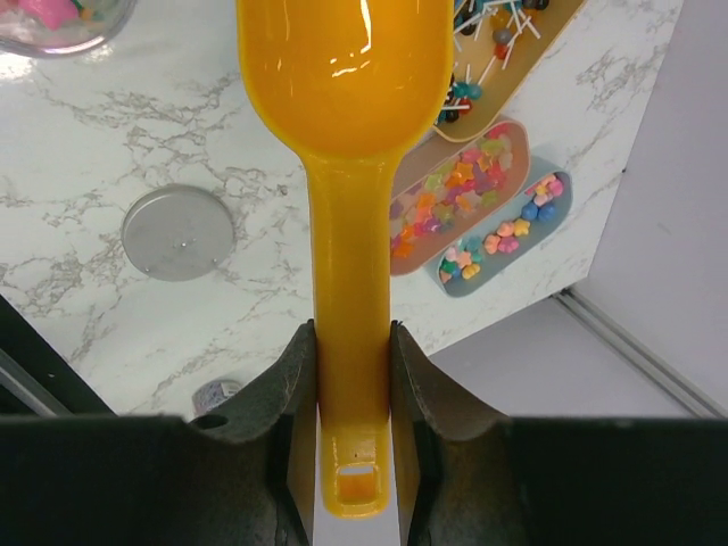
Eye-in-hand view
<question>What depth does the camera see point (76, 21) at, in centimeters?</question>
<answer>Around 23.3 centimeters</answer>
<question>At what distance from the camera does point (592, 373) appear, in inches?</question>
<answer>Around 27.5 inches</answer>
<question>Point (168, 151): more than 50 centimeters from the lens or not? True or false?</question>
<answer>False</answer>
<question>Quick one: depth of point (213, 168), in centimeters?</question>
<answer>Around 34.9 centimeters</answer>
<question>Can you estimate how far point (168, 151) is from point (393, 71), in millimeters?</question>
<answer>Around 268 millimeters</answer>
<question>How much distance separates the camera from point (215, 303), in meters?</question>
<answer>Around 0.429 meters</answer>
